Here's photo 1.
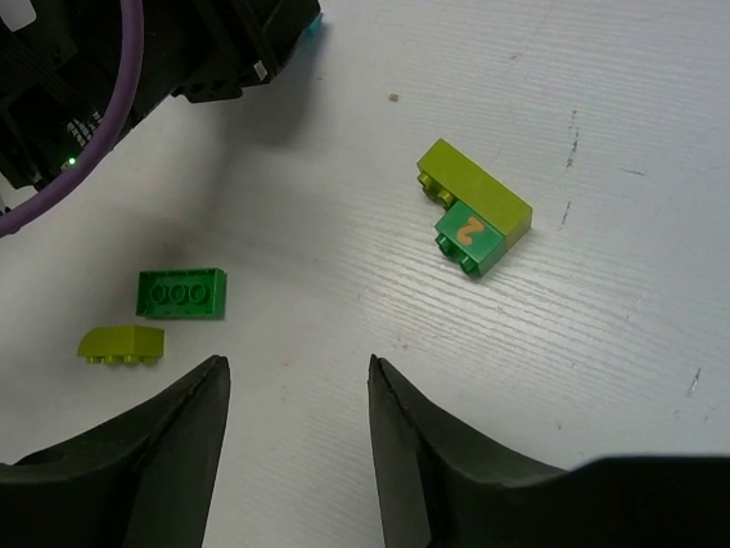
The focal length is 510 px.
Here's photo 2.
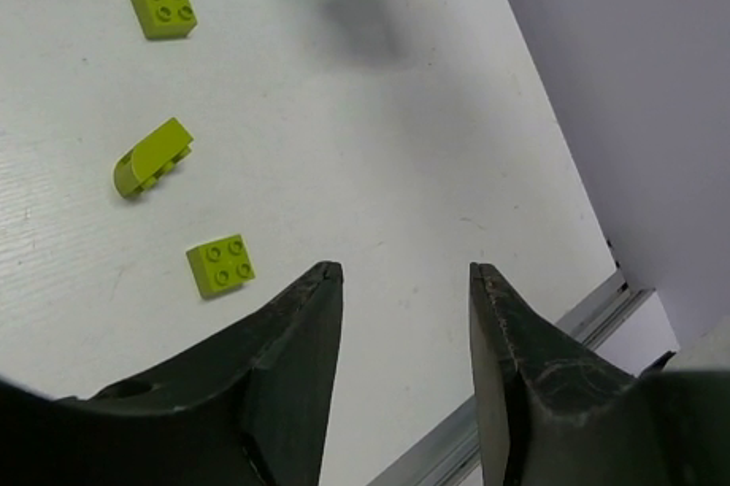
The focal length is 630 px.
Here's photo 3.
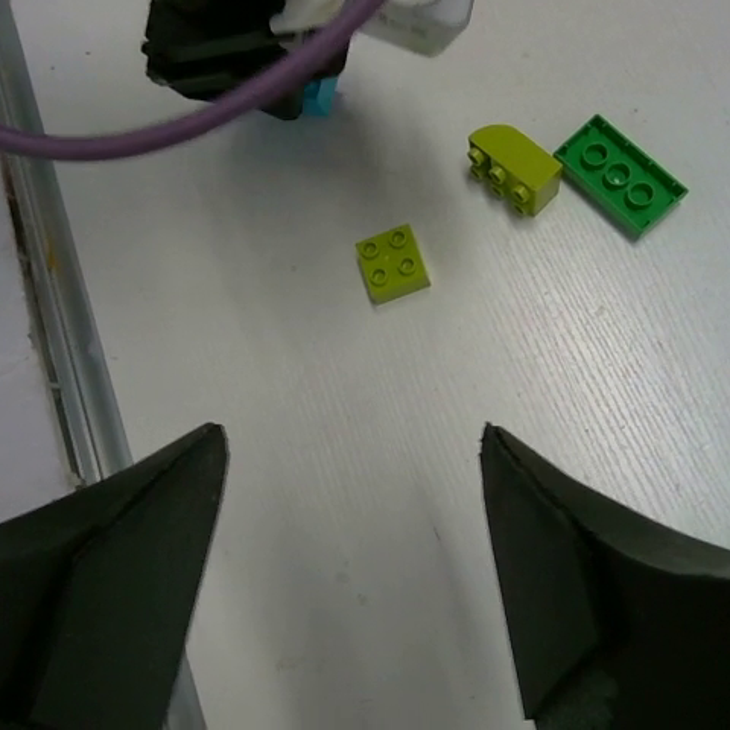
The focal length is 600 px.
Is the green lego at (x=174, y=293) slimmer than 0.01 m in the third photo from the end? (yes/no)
No
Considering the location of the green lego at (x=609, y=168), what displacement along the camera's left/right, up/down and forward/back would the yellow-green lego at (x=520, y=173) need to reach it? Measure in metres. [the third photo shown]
Right by 0.049 m, then up by 0.007 m, then forward by 0.011 m
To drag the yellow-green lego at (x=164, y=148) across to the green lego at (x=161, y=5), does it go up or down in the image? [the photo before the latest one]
Up
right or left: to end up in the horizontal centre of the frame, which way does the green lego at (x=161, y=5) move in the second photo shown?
Right
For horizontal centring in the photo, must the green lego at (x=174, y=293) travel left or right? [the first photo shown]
Right
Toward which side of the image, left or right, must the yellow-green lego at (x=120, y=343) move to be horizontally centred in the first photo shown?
Right
